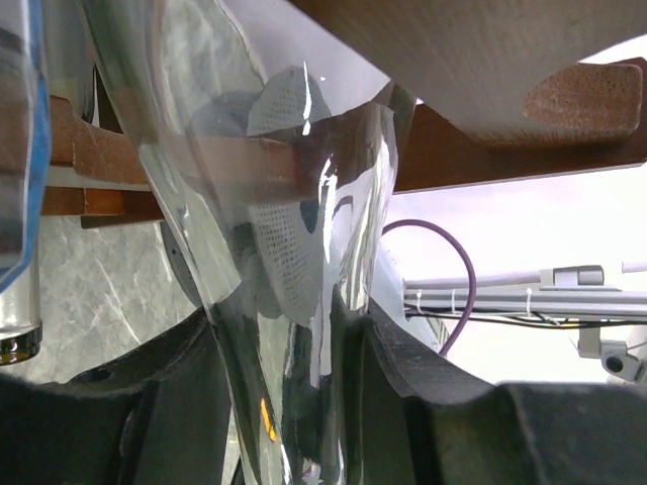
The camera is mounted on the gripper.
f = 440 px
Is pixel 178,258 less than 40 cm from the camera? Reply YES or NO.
YES
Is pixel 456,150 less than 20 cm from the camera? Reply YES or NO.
YES
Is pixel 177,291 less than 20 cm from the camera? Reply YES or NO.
NO
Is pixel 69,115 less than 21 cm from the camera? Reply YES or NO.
YES
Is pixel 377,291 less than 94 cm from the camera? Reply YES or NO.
YES
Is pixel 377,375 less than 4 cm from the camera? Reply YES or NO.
NO
